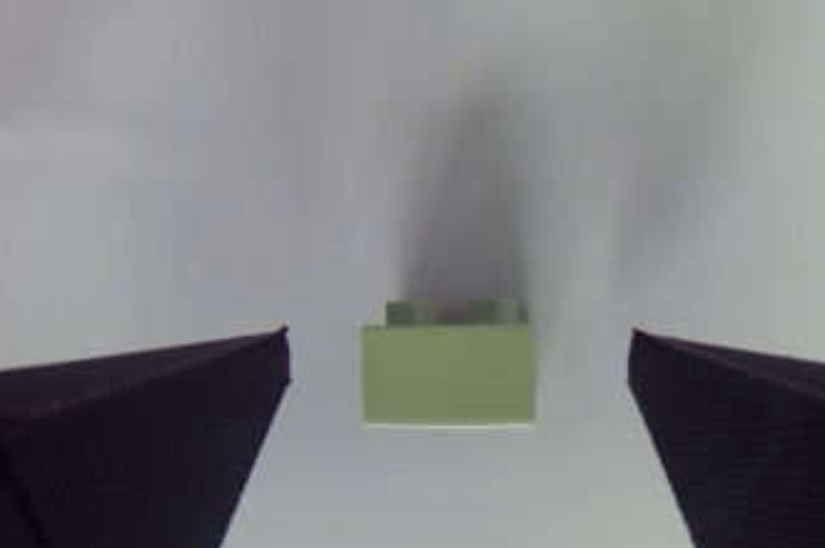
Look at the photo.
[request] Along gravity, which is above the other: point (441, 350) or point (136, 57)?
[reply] point (441, 350)
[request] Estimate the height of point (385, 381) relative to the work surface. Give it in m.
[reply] 0.032 metres
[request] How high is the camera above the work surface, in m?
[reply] 0.133 metres
